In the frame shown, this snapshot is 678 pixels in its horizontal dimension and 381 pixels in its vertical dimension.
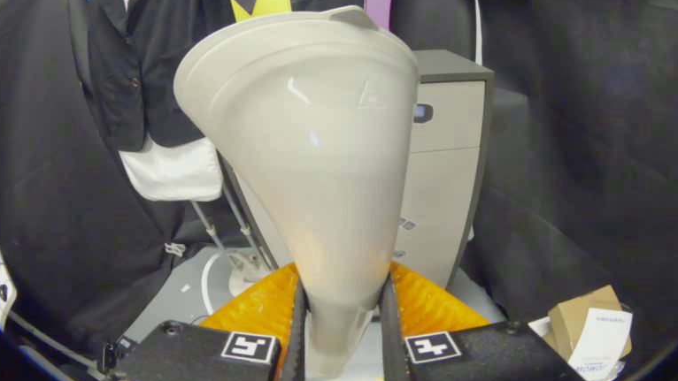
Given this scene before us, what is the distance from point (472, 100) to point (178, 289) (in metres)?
1.751

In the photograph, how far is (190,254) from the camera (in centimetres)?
165.8

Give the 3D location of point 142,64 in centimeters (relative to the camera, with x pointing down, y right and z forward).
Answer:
(-30.8, -45.7, 49.0)

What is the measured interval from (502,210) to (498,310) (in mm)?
441

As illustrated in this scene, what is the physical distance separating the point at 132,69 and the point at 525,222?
127.9 cm

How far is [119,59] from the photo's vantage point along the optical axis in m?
0.480

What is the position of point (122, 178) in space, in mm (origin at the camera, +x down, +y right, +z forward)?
(-31, -1162, 1246)

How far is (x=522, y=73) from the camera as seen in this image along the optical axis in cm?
68.0

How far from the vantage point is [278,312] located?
9.9cm

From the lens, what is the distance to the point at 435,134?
1.610 ft

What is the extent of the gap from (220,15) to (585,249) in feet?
3.875

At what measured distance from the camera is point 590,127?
1.609 feet

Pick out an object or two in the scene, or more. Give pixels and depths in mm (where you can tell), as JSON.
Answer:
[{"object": "white shirt", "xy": [173, 171], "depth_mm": 645}, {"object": "small cardboard box", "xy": [584, 325]}, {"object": "dark jacket", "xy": [150, 47], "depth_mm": 469}]

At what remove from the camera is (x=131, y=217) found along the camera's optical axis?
134.2 cm

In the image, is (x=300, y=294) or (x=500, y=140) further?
(x=500, y=140)

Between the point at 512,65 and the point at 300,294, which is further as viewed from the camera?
the point at 512,65

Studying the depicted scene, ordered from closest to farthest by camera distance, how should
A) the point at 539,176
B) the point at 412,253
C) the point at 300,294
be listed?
the point at 300,294 < the point at 412,253 < the point at 539,176

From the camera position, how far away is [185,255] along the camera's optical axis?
164.6 cm
